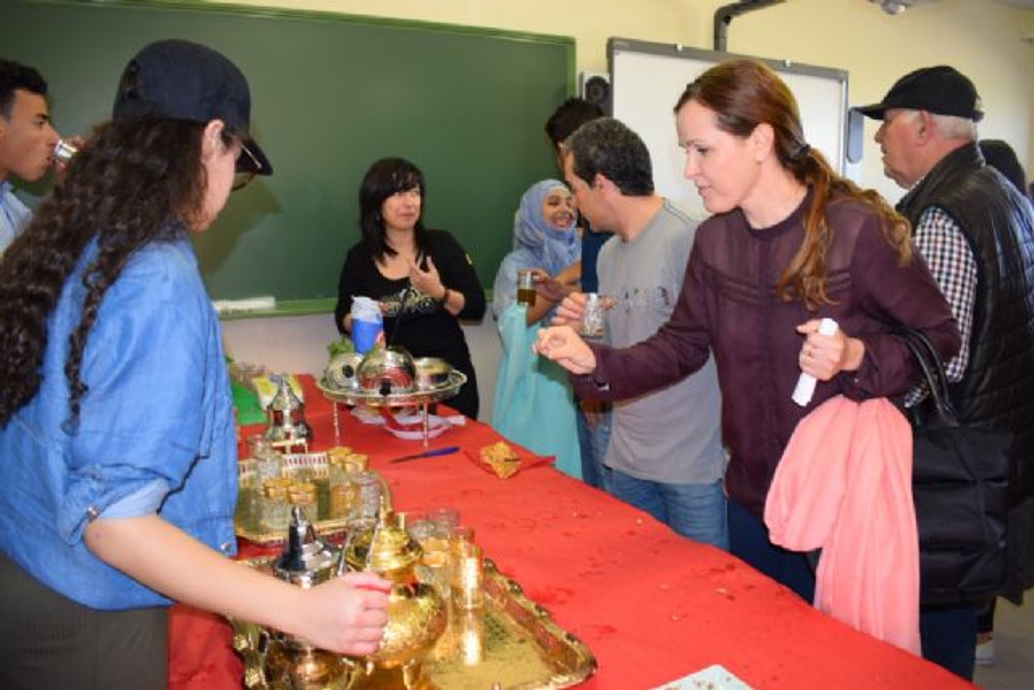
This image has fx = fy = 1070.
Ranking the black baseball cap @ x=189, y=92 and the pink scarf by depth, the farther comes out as the pink scarf.
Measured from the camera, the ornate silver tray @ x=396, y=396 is 8.3 ft away.
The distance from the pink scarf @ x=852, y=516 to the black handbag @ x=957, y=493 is 0.7 ft.
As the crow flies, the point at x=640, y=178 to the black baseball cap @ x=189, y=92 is 4.8 ft.
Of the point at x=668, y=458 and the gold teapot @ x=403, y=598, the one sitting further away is the point at x=668, y=458.
